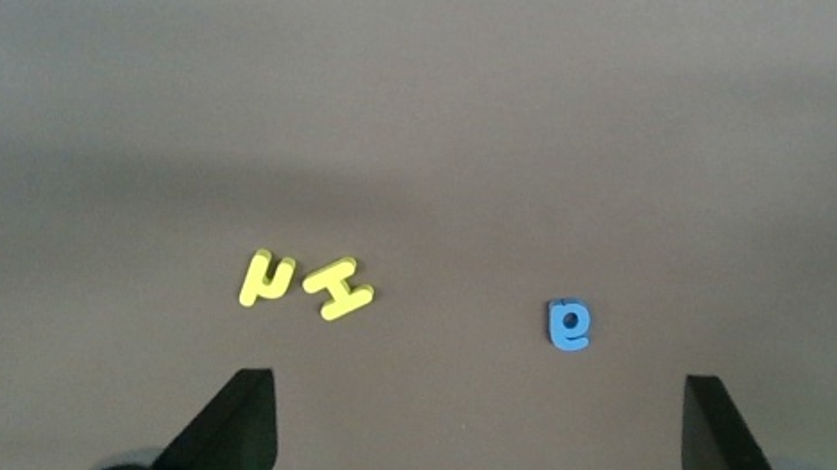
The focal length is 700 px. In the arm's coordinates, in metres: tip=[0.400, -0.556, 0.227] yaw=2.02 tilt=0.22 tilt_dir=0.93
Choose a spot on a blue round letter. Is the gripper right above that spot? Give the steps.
Blue round letter: at (567, 326)
Spot straight below the gripper: (461, 141)
Offset right in the picture ≈ 0.060 m
Offset up in the picture ≈ -0.119 m
Picture right, in the arm's axes = (cos(yaw), sin(yaw)) = (cos(2.02), sin(2.02)) = (-0.434, 0.901)
Picture up, in the arm's axes = (-sin(yaw), cos(yaw)) = (-0.901, -0.434)
Move = offset right * picture right + offset up * picture up = 0.060 * (-0.434, 0.901) + (-0.119) * (-0.901, -0.434) = (0.081, 0.106) m
Target = tip + move = (0.400, -0.556) + (0.081, 0.106) = (0.481, -0.450) m
Distance to move = sqrt(0.081^2 + 0.106^2) = 0.133 m
Lined up (within 0.02 m)? 0.133 >= 0.02, so no
